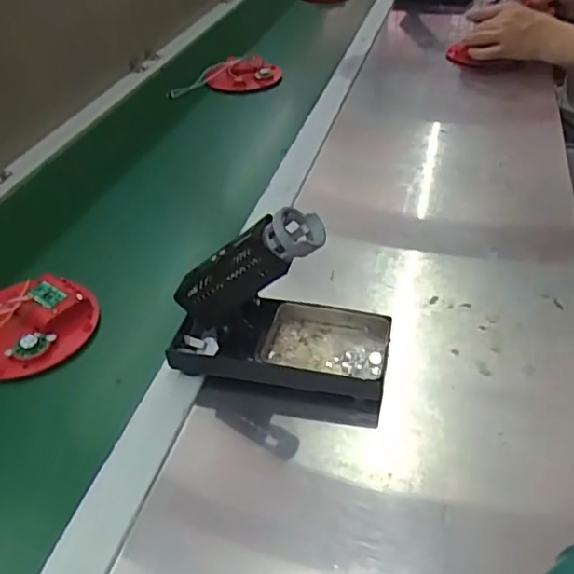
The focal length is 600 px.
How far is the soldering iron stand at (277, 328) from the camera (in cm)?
44.6
